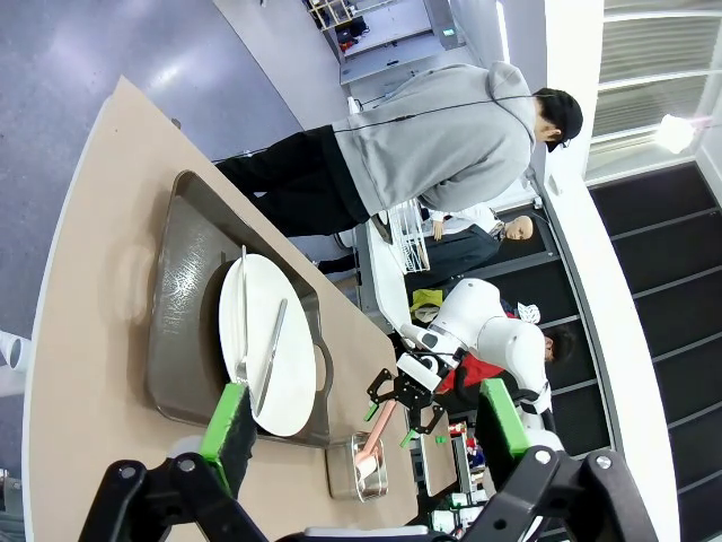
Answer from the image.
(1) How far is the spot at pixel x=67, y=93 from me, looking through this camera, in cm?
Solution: The spot at pixel x=67, y=93 sits about 106.4cm away.
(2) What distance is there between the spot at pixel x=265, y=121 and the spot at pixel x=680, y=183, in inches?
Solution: Estimated: 166.6in.
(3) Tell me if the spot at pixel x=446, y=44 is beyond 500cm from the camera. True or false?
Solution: False.
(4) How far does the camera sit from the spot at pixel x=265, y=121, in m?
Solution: Estimated at 2.723m.
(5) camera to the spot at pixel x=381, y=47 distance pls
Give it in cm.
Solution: Roughly 451.9cm from the viewpoint.
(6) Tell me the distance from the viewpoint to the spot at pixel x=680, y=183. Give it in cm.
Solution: Around 341.8cm.
